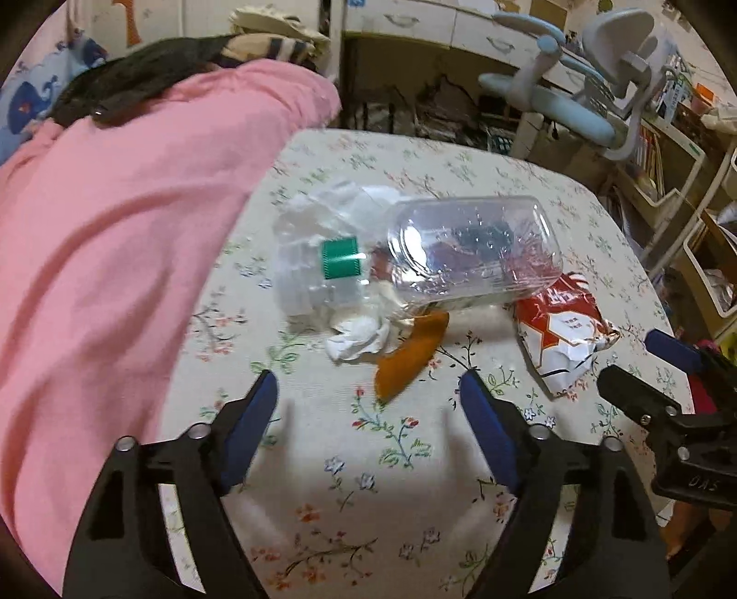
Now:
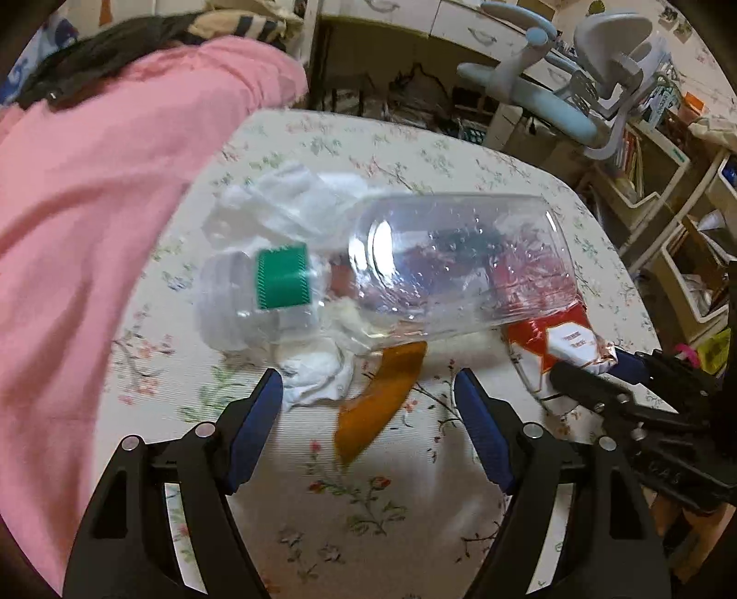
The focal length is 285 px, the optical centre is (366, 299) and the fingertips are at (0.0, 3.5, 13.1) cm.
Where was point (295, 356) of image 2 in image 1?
[348, 319]
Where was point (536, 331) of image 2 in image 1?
[540, 313]
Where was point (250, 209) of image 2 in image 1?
[311, 213]
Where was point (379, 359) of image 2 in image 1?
[411, 327]
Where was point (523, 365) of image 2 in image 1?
[527, 342]
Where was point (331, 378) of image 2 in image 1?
[373, 335]
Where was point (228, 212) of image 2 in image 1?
[293, 215]
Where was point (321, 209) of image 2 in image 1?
[365, 212]
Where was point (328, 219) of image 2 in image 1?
[370, 219]
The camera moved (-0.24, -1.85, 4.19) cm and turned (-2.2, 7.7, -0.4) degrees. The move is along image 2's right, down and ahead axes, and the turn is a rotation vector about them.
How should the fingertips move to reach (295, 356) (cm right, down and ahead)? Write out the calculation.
In image 1: (348, 319)
Lens distortion: small
Without the rotation = (348, 319) rotated by (2.2, -7.7, 0.4) degrees = (309, 308)
Shift in y = 308 − 356 = -48 px
Pixels from centre = 308 − 299 = 9 px
Depth = (focal length × move down − pixels from centre × move ahead) / shift = (285 × (-1.85) − 9 × 4.19) / (-48) = (-527.25 − 37.71) / (-48) = -564.96 / (-48) = 11.8 cm
Right of the camera ≈ -3.1 cm
Down from the camera ≈ 2.5 cm
Offset = (right, down, depth) − fingertips = (-3.1, 2.5, 11.8) − (0.0, 3.5, 13.1) = (-3.1, -1.0, -1.3) cm
Would the fingertips close on that exact spot? maybe
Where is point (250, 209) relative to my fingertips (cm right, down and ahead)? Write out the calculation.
In image 1: (311, 213)
Lens distortion: too large to triangulate
Depth ≈ 11.6 cm
Right of the camera ≈ -5.2 cm
Down from the camera ≈ -4.0 cm
Offset = (right, down, depth) − fingertips = (-5.2, -4.0, 11.6) − (0.0, 3.5, 13.1) = (-5.2, -7.5, -1.5) cm
Would the fingertips close on that exact spot? no
